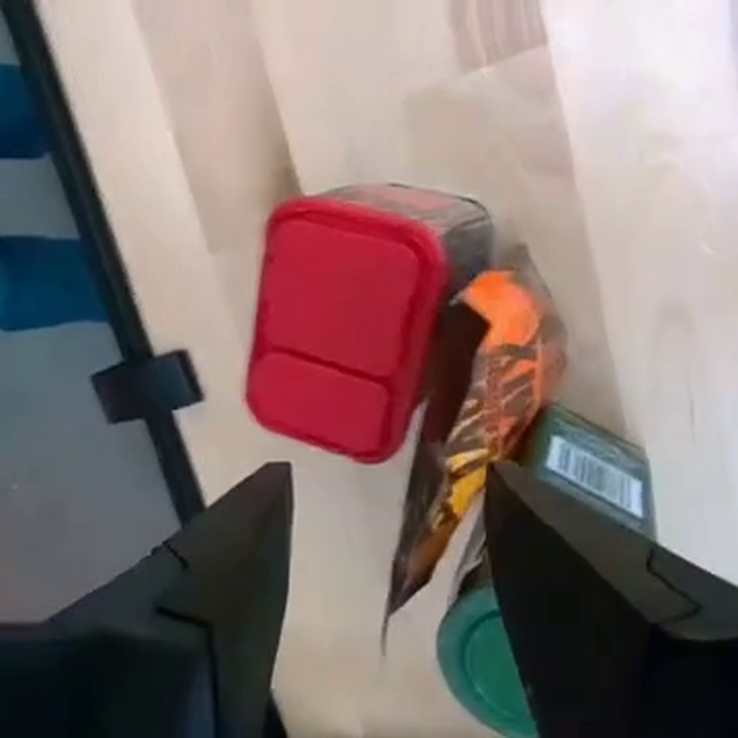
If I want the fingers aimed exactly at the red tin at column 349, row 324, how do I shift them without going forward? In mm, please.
left: 5 mm and up: 8 mm
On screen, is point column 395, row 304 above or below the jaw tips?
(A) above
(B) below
A
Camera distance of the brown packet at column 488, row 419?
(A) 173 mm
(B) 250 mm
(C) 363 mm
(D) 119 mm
A
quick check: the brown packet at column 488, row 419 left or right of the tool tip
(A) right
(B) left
A
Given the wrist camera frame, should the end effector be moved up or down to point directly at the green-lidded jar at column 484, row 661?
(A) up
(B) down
B
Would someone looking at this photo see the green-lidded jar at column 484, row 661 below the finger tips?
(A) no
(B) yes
B
